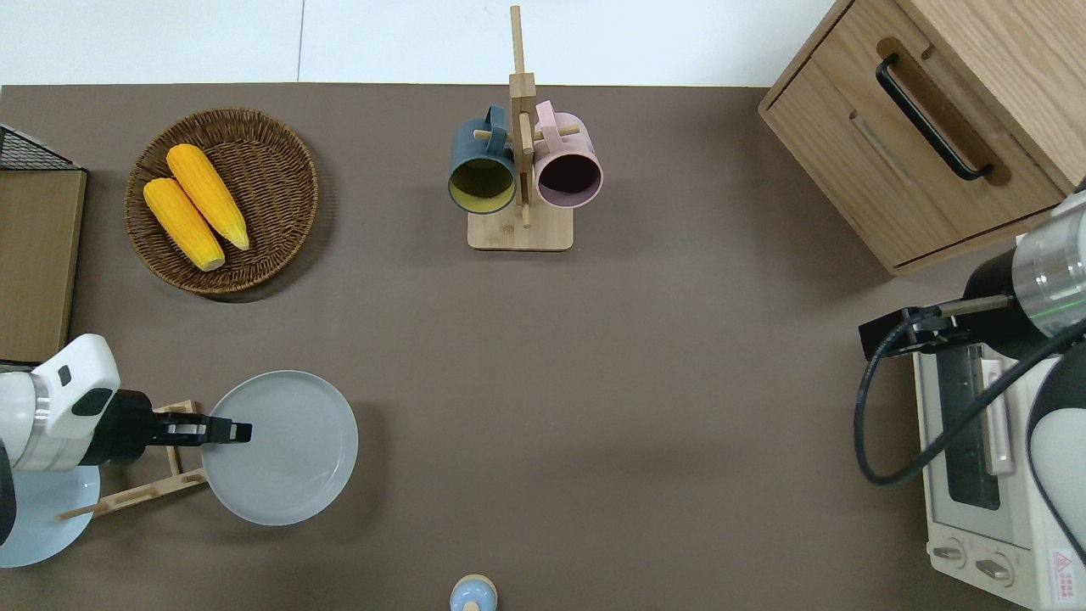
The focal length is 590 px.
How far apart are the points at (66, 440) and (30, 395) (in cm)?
4.7
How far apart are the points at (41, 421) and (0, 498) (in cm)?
7.9
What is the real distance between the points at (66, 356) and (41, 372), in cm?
2.5
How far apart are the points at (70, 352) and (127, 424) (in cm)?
8.4
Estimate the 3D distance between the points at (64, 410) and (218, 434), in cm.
14.6
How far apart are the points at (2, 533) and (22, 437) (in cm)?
8.3
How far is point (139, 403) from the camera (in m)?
0.58
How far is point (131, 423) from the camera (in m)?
0.56
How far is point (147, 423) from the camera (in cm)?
57.6
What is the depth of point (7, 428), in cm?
47.7
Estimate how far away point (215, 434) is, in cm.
62.2
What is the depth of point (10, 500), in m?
0.45
